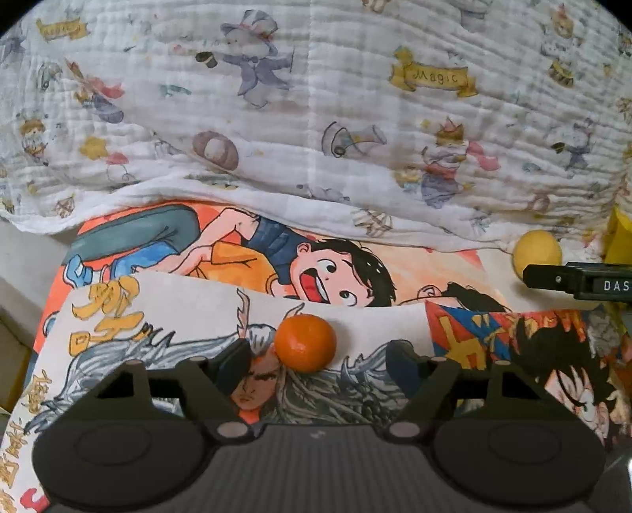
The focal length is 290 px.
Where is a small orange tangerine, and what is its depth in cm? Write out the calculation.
Location: (305, 342)
Endpoints: (275, 340), (336, 346)
Size in pixels = sqrt((336 - 275)^2 + (346 - 340)^2) = 61 px
True size: about 3.3 cm
Depth = focal length * true size / size in pixels = 290 * 3.3 / 61 = 15.7 cm
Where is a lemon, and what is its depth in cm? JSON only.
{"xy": [537, 255], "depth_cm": 22.6}
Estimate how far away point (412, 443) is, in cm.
5.3
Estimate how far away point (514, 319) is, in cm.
20.7
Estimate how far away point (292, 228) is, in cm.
23.3
